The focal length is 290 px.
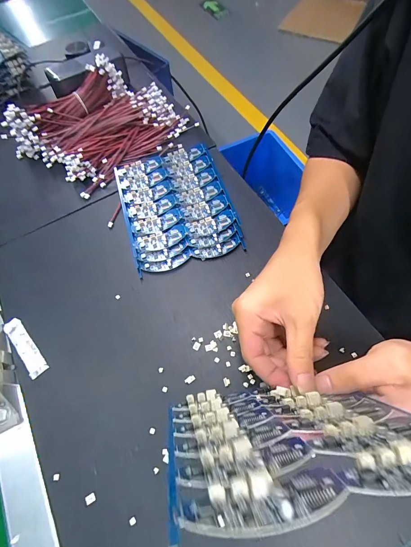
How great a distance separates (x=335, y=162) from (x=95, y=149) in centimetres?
33.7

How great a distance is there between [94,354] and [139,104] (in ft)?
1.261

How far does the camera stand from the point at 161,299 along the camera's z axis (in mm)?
348

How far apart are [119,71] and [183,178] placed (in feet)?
0.749

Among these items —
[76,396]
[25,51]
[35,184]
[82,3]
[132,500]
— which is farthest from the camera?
[82,3]

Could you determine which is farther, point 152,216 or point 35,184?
point 35,184

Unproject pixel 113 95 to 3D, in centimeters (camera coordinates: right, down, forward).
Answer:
(-14.9, -28.8, 46.5)

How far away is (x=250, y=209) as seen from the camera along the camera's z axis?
1.268 feet

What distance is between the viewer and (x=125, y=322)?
1.105 feet

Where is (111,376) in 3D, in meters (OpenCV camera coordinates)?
(-0.100, 0.110, 0.307)

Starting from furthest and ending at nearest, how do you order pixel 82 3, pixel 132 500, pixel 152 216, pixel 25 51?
1. pixel 82 3
2. pixel 25 51
3. pixel 152 216
4. pixel 132 500

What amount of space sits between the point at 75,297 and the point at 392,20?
394 mm

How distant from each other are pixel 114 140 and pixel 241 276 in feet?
0.980

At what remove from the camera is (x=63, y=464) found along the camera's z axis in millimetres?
277

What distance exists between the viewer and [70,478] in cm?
27.2

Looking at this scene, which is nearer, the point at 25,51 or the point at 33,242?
the point at 33,242

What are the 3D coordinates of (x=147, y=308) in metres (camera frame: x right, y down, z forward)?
(-0.069, 0.042, 0.345)

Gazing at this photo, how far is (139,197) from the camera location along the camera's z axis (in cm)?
39.2

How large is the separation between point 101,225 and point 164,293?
5.46 inches

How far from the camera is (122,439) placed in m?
0.283

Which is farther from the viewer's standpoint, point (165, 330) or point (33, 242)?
point (33, 242)

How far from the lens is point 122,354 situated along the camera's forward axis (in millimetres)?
318

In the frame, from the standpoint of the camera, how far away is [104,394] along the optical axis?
0.300 meters
